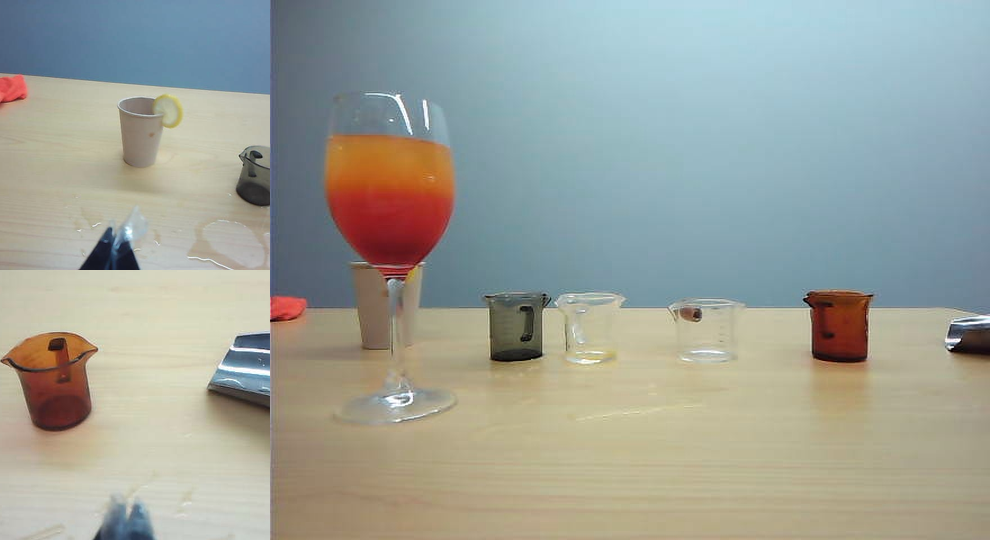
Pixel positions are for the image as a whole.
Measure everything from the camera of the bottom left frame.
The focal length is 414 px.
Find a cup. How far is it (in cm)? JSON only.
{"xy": [54, 380], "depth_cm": 30.5}
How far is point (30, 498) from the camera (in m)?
0.276
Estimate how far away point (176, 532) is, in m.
0.249
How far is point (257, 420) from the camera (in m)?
0.331
